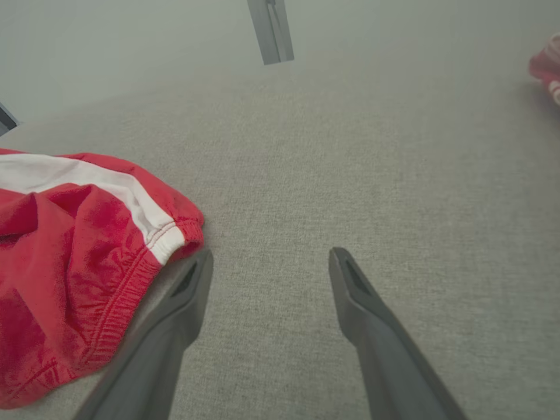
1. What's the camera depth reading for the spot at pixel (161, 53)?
66.2 cm
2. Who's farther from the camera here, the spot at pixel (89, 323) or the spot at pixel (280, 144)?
the spot at pixel (280, 144)
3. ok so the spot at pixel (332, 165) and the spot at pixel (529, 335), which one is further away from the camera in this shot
the spot at pixel (332, 165)
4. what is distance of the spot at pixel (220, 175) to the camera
22.3 cm
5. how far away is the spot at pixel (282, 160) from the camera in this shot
21.7 cm
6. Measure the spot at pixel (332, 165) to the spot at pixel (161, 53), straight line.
65.9 cm
